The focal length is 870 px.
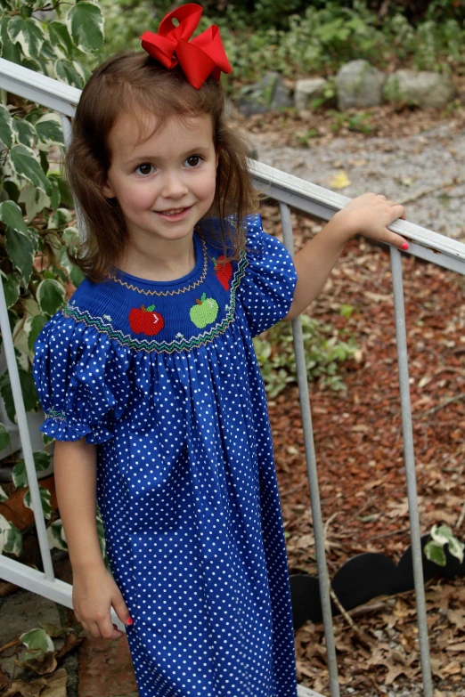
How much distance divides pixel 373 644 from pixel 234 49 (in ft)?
21.9

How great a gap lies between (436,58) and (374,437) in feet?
16.0

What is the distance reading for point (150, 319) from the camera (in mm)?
1568

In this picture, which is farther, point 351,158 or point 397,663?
point 351,158

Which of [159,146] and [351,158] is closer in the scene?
[159,146]

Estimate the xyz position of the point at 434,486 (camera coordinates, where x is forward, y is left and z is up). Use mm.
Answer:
(3338, -775, -530)

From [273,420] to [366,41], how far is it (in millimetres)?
5035

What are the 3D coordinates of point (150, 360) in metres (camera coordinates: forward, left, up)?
(1.57, 0.15, -0.02)

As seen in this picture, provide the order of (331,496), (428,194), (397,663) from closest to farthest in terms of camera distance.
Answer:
1. (397,663)
2. (331,496)
3. (428,194)

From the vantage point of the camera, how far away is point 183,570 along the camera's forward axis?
5.44 feet

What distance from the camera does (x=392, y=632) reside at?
269cm

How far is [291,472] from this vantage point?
358 centimetres

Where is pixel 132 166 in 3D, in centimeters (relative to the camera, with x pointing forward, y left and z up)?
(147, 17, 31)

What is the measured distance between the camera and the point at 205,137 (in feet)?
4.94

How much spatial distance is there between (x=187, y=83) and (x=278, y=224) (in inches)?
155

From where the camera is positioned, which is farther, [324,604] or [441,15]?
[441,15]

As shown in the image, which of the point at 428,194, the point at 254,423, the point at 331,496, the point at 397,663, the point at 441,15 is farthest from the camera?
the point at 441,15

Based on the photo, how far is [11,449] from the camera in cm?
230

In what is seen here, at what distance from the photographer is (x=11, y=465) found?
7.64 feet

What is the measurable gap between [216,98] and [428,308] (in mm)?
3165

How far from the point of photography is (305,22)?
8344 mm

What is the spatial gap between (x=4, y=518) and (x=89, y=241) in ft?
2.71

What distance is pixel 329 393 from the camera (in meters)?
4.02
